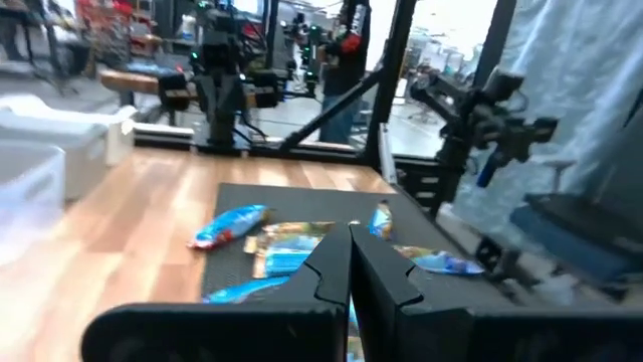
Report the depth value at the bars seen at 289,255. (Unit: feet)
Maybe 1.3 feet.
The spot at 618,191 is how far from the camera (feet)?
It's 5.7 feet away.
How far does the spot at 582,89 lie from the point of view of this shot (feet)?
Depth: 6.9 feet.
